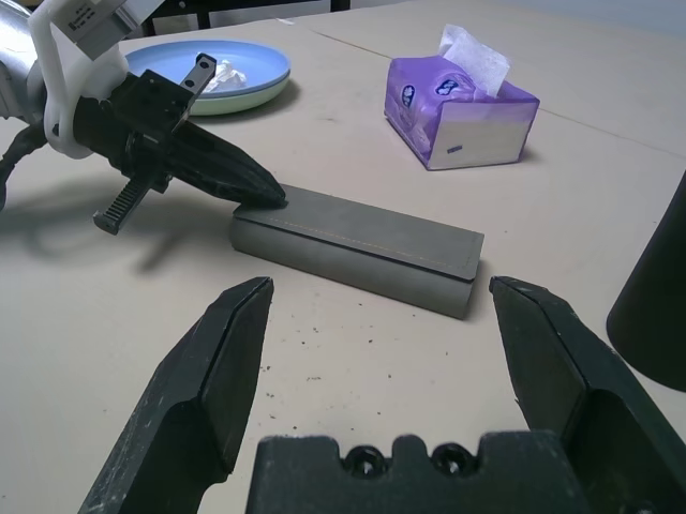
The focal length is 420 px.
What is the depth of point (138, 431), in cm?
7.1
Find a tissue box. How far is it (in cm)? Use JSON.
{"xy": [456, 127], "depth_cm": 35.2}
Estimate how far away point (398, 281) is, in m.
0.243
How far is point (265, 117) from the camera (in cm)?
44.4
